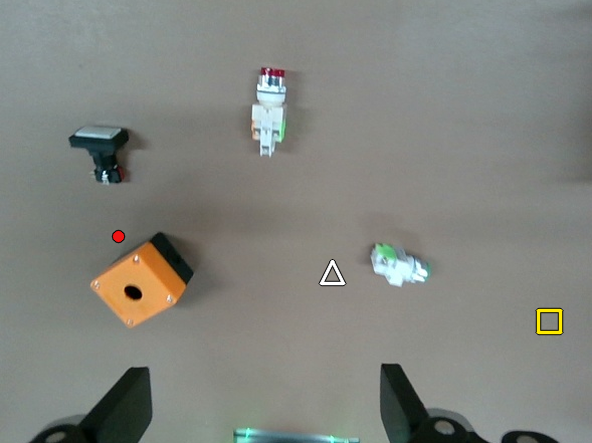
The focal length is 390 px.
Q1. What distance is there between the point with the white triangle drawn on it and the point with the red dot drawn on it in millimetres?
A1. 271 mm.

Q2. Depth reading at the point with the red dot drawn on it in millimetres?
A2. 487 mm.

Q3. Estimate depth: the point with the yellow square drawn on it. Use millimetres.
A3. 483 mm.

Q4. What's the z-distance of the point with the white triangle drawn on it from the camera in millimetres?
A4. 481 mm.

